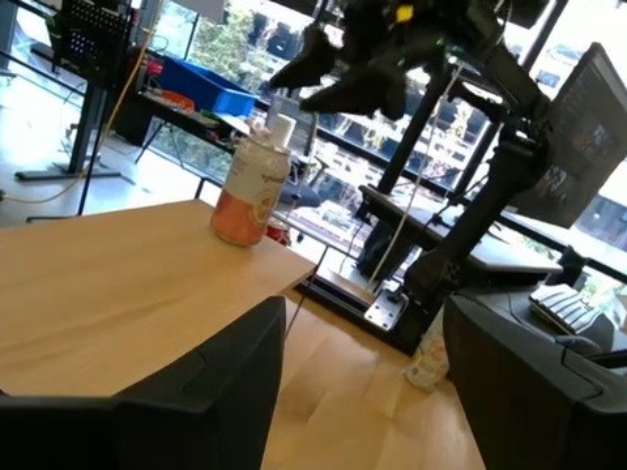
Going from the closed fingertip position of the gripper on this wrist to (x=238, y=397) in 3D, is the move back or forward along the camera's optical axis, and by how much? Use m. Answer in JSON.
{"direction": "back", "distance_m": 0.042}

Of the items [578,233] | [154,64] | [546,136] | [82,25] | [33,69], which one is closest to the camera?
[546,136]

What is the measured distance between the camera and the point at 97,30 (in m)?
2.261

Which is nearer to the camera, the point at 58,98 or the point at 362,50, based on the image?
the point at 362,50

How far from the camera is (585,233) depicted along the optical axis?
130.63 inches

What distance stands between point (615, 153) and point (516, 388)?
138.3 cm

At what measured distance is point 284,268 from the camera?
505 mm

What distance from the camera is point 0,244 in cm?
32.8

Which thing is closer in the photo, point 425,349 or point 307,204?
point 425,349

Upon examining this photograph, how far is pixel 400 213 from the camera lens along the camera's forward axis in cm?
115.3

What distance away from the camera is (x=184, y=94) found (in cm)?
249.3

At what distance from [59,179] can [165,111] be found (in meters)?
1.050

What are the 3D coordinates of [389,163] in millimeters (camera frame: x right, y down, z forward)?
(229, -212, 1260)

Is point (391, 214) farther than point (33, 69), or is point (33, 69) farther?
point (33, 69)

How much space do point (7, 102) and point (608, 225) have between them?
5.030 meters

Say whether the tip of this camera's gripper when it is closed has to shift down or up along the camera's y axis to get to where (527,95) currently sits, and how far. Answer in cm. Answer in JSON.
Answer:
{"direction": "up", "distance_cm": 22.1}

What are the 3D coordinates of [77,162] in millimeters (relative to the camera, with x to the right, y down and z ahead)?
(-1599, -491, 2896)

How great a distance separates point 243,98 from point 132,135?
1695 mm

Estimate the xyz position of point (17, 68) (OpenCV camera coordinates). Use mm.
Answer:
(-2717, -1530, 3929)

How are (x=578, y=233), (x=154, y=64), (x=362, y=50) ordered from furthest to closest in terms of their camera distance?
1. (x=578, y=233)
2. (x=154, y=64)
3. (x=362, y=50)

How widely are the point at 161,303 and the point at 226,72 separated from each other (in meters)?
3.631

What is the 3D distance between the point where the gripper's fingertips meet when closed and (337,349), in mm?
584

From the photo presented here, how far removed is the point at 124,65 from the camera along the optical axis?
2321mm

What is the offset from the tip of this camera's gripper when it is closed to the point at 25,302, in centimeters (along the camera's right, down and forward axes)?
(-20.6, 2.5, 17.6)

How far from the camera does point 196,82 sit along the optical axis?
2.462 m

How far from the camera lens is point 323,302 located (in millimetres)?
785

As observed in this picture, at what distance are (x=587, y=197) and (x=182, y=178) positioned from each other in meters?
3.251
